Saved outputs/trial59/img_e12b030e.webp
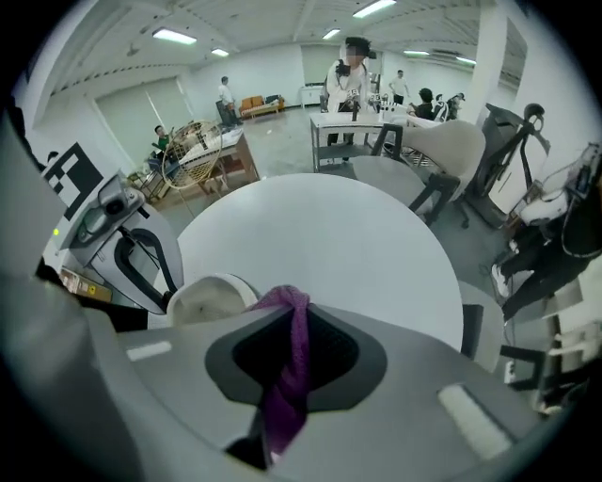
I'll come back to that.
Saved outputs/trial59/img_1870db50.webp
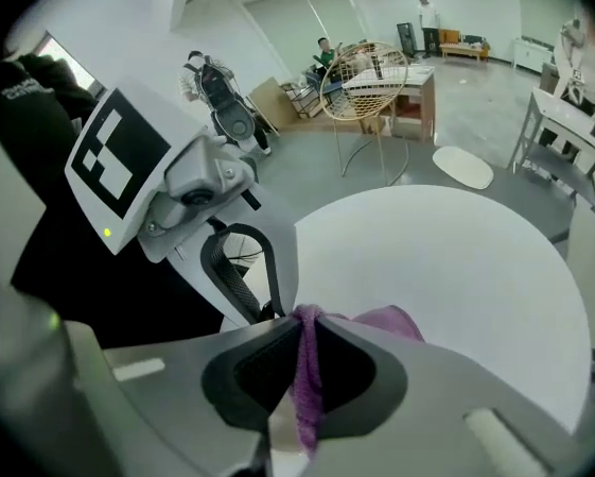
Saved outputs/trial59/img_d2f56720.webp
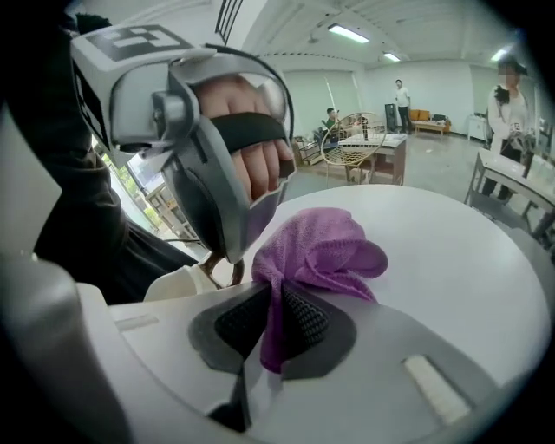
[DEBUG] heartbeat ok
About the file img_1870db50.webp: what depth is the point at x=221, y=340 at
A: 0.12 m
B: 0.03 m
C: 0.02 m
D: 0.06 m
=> D
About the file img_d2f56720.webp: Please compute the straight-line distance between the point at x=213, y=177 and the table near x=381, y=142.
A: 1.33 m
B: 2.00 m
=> A
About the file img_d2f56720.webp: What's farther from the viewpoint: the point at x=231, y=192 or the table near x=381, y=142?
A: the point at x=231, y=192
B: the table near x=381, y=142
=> B
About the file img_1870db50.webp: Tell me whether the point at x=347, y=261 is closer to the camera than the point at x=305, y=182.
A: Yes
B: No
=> A
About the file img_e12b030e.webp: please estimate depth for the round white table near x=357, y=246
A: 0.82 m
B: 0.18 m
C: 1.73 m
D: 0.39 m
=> B
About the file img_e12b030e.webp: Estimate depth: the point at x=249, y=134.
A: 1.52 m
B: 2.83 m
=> B
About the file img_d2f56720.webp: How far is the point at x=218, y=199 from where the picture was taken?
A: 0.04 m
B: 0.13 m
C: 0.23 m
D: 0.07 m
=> D
